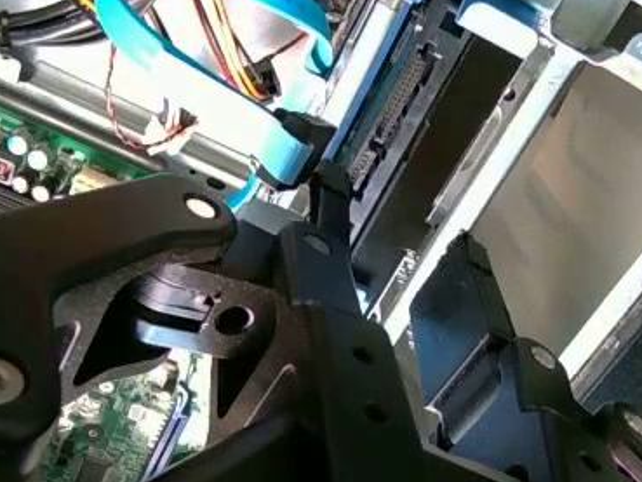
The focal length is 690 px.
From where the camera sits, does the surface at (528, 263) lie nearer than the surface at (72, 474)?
Yes
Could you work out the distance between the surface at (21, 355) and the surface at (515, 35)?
111 millimetres
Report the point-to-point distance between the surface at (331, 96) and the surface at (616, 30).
64 millimetres
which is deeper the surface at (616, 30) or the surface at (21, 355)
The surface at (616, 30)
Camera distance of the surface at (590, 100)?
258 millimetres
